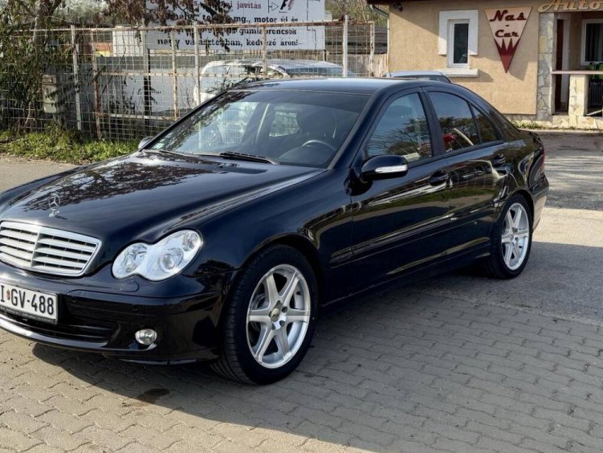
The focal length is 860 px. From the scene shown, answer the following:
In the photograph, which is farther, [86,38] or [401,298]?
[86,38]

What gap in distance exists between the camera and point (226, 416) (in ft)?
13.8

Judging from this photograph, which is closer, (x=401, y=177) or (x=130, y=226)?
(x=130, y=226)

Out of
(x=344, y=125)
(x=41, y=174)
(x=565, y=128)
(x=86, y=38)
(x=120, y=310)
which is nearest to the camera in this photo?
(x=120, y=310)

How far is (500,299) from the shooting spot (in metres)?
6.28

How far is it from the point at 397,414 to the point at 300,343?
68cm

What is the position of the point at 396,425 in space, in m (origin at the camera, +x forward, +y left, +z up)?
(4.16, -0.45, -0.95)

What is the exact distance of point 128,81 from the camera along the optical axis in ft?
45.9

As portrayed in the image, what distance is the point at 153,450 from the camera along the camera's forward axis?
3.83 metres

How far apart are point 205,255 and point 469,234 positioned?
2.60m

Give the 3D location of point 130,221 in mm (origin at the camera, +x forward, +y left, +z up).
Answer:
(4303, 860, 28)

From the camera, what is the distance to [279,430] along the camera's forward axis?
407cm

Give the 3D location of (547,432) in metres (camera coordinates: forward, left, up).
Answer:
(4.14, -1.17, -0.97)

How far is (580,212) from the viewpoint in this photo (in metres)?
9.82

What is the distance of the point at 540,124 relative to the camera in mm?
19342

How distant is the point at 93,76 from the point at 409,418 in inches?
454

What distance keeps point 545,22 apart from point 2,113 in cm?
1193

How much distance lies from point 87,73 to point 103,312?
1121 centimetres

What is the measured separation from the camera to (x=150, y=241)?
13.8ft

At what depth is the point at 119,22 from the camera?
56.1 ft

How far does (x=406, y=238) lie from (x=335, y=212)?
2.57 feet

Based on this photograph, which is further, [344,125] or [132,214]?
[344,125]

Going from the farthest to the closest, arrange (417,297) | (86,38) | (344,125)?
(86,38) → (417,297) → (344,125)
